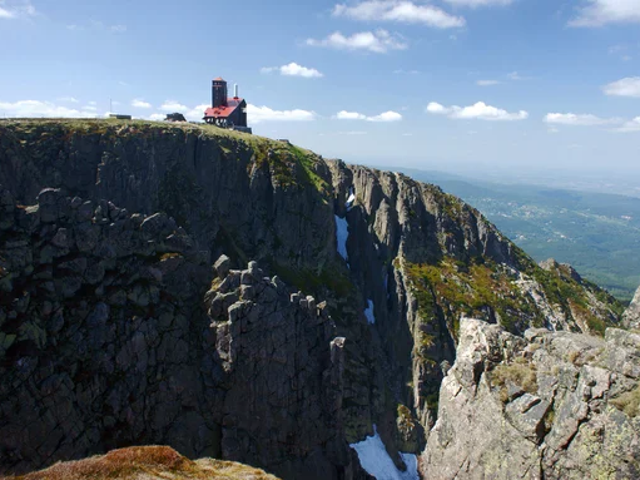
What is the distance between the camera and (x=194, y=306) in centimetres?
4646

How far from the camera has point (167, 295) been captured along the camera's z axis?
45.4m

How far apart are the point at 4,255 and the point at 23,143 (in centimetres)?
4985

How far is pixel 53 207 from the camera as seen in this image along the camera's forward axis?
4369 centimetres

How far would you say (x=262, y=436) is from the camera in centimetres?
4399

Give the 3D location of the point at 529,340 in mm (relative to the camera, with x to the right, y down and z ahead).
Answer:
(15560, 7456, 31362)

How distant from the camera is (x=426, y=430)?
74.5m

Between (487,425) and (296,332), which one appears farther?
(296,332)

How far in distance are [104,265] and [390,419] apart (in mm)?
53961

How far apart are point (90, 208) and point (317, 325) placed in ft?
91.6

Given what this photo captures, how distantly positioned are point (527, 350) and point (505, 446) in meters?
7.12

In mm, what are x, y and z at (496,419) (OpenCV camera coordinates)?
(11617, 11775, 27784)

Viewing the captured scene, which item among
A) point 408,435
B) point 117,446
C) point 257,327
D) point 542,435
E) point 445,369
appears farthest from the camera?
point 408,435

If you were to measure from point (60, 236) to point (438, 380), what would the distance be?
213ft

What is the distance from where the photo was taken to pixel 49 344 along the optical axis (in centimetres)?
3806

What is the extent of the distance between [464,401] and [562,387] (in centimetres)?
817

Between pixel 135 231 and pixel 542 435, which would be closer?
pixel 542 435

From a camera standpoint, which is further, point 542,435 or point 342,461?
point 342,461

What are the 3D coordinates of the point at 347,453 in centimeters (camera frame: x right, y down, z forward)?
(321, 2451, 4914)

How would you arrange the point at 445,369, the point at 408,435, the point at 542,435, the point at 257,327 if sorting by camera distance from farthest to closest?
the point at 408,435
the point at 445,369
the point at 257,327
the point at 542,435

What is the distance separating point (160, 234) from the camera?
48371 millimetres

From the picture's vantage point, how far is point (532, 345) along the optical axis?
30368mm

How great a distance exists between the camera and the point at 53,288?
4009 cm
